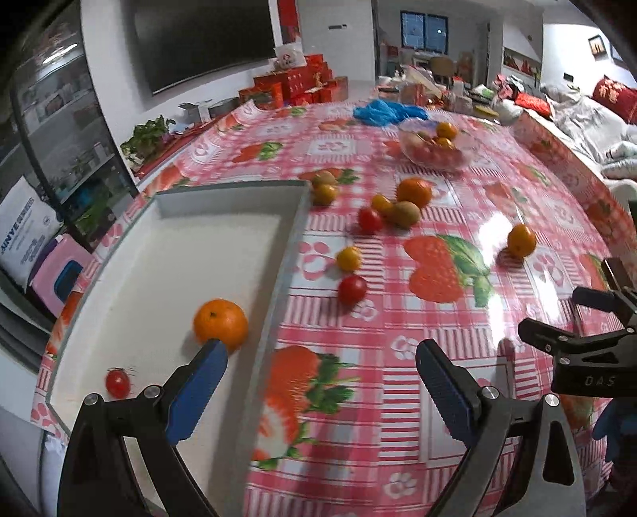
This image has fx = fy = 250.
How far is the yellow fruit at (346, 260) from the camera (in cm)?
20.2
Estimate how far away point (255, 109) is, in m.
0.56
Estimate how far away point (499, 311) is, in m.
0.16
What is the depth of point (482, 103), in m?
0.72
